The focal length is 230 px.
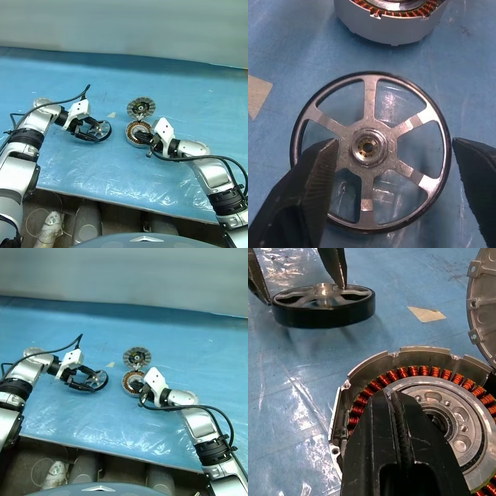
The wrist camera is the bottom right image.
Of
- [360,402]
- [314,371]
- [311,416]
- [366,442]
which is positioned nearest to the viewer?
[366,442]

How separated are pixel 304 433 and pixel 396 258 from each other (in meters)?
0.278

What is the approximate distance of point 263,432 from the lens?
0.442ft

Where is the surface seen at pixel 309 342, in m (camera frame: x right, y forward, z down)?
(-0.053, 0.190, -0.025)

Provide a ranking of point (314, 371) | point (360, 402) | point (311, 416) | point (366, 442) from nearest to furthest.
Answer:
point (366, 442)
point (360, 402)
point (311, 416)
point (314, 371)

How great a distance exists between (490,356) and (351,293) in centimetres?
12.8

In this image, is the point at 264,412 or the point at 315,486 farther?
the point at 264,412

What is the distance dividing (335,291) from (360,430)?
158 millimetres

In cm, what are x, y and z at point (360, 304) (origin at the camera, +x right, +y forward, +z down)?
(-0.9, 17.1, -5.1)

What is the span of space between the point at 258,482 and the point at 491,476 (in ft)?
0.370

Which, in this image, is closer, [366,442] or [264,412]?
[366,442]

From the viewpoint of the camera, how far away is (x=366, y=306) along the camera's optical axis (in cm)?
17.7

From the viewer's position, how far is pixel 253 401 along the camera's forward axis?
14.9 centimetres

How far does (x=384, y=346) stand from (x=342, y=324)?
0.135 feet

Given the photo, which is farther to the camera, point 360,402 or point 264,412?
point 264,412

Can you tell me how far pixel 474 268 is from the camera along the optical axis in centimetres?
11.9

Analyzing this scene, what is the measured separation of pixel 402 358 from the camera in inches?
5.25

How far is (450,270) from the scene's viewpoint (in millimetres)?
295

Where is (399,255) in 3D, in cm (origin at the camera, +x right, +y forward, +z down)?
(3.9, 32.5, -16.7)

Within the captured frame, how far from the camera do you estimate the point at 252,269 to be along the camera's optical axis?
0.153m

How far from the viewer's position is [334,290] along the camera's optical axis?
0.653ft

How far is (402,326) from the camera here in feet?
0.693

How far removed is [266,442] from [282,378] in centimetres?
4.9
